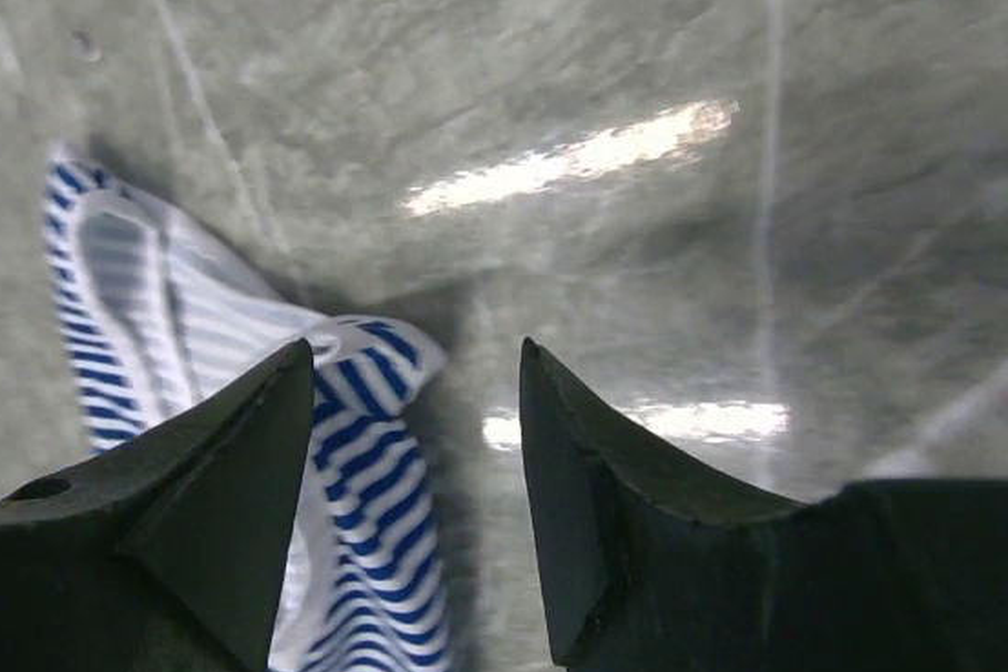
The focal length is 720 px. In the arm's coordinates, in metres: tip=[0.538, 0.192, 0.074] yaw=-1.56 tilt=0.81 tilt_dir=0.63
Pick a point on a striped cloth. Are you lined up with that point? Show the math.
Striped cloth: pixel (166, 315)
Where the gripper would land if it went straight down: (531, 296)
Offset right in the image ≈ -0.154 m
Offset up in the image ≈ -0.030 m
Image right, in the arm's axes = (cos(yaw), sin(yaw)) = (cos(-1.56), sin(-1.56)) = (0.011, -1.000)
Image up, in the arm's axes = (-sin(yaw), cos(yaw)) = (1.000, 0.011)
Move = offset right × image right + offset up × image up = -0.154 × (0.011, -1.000) + (-0.030) × (1.000, 0.011) = (-0.032, 0.154) m
Goal = tip + move = (0.538, 0.192) + (-0.032, 0.154) = (0.506, 0.346) m
Distance to move = √((-0.032)² + 0.154²) = 0.157 m
Lined up (within 0.02 m)? 0.157 ≥ 0.02, so no
